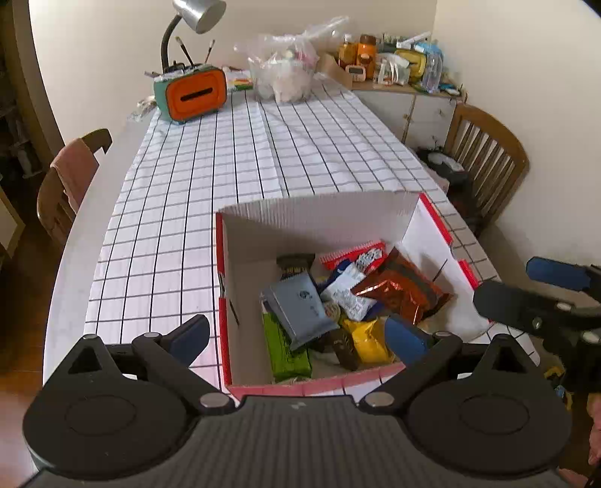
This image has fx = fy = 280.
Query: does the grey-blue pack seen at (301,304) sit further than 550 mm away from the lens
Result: No
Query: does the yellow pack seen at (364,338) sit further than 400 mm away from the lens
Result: No
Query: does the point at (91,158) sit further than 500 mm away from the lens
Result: Yes
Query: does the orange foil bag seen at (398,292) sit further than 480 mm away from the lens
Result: No
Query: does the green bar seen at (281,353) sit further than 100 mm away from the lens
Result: Yes
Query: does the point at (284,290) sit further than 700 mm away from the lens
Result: No
